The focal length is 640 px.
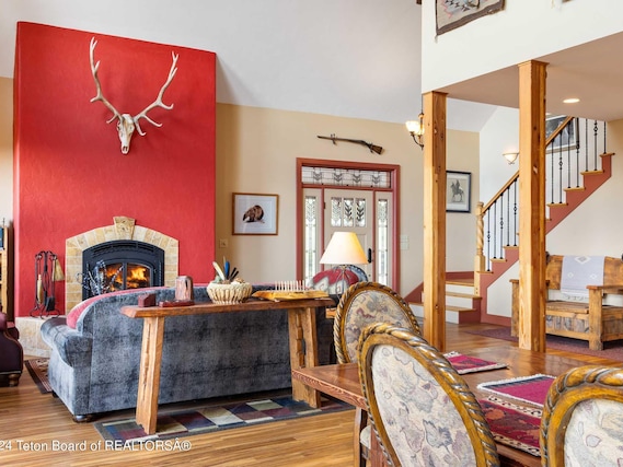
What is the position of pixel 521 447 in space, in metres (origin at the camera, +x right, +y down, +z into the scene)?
(0.52, 0.53, 1.58)

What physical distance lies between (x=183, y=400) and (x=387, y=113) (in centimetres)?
628

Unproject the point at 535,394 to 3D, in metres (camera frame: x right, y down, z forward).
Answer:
(0.75, 0.54, 2.11)

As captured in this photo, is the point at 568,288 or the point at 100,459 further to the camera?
the point at 568,288

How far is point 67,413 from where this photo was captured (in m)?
4.44

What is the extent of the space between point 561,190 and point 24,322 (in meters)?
6.81

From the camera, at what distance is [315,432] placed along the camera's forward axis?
159 inches

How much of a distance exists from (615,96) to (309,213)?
457 cm

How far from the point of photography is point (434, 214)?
5246mm

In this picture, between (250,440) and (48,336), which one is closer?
(250,440)

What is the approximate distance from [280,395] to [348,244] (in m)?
1.27

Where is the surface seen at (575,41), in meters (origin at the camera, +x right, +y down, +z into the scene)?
(1.73, -1.26, 4.14)

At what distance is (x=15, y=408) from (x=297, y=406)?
2.02 m

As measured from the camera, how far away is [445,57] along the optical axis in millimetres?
5205

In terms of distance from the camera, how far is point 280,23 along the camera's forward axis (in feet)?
25.5

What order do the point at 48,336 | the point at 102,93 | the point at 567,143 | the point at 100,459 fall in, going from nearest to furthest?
the point at 100,459 → the point at 48,336 → the point at 102,93 → the point at 567,143

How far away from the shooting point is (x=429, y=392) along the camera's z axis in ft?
4.95

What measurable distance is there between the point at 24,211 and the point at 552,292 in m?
6.36

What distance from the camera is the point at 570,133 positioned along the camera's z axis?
28.7 feet

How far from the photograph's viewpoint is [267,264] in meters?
8.89

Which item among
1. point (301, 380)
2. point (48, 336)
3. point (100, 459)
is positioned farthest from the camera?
point (48, 336)

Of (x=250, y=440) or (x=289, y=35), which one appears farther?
(x=289, y=35)

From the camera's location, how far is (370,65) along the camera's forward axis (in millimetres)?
8746
